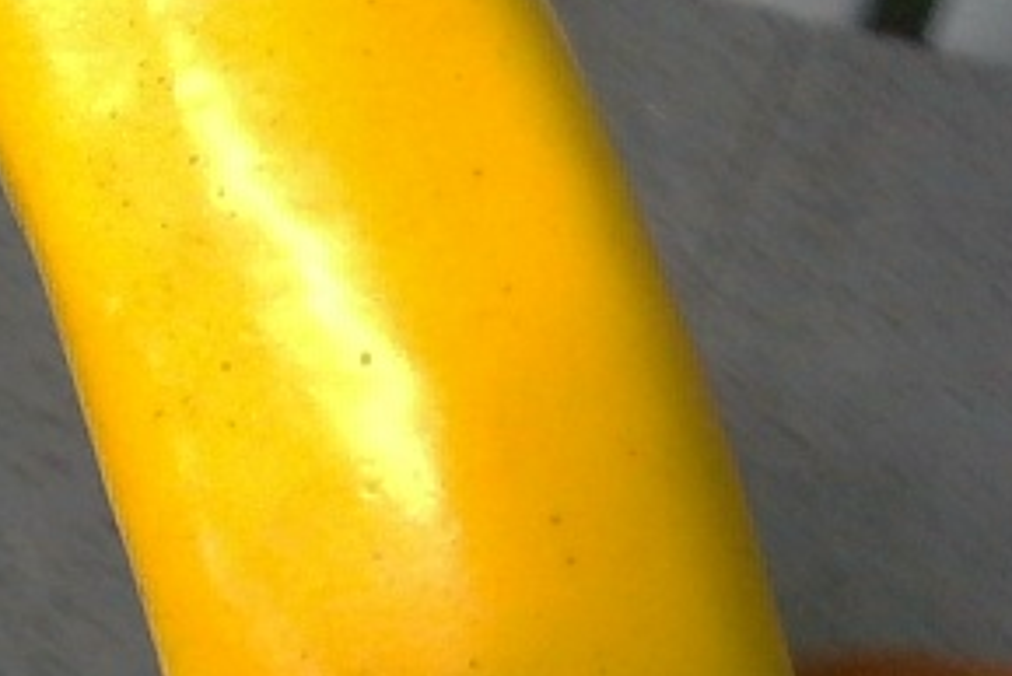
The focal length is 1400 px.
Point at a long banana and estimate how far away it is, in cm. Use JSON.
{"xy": [418, 471], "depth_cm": 6.8}
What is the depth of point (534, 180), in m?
0.072
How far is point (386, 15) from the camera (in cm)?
7.3
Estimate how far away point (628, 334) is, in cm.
7.2
